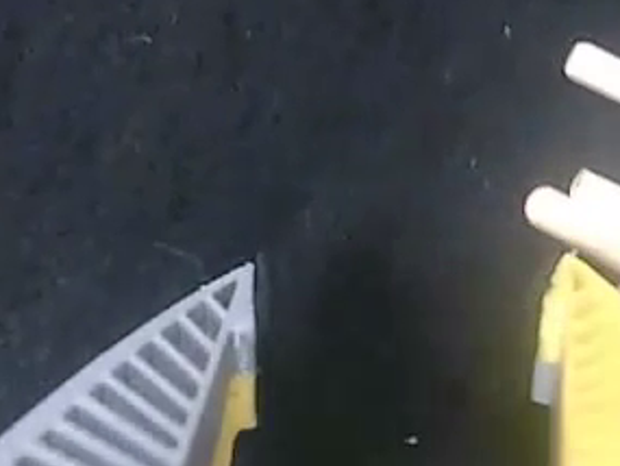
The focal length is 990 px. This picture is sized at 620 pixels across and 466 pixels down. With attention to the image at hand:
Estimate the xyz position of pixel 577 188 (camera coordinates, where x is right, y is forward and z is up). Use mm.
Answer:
(40, 145, 7)

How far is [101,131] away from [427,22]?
0.051 metres

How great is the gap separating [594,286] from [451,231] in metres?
0.027

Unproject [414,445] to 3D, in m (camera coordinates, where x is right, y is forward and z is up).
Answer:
(0.015, 0.146, -0.031)

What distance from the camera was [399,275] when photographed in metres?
0.146

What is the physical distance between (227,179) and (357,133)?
0.020 metres

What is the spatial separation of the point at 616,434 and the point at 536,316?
49mm

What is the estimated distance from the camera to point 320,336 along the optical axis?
0.146 m

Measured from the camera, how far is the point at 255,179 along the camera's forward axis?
146 millimetres

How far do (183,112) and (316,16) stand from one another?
2.4 cm

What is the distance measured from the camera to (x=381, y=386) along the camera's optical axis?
146 mm

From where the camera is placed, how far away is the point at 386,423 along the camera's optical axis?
0.478 feet

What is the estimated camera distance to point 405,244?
0.480 feet

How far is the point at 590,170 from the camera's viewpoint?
0.481ft

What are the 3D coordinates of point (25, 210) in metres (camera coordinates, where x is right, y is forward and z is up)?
(-0.041, 0.144, 0.003)

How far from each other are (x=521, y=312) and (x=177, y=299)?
0.165ft

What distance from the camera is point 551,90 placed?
147 mm

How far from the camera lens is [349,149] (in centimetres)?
14.6
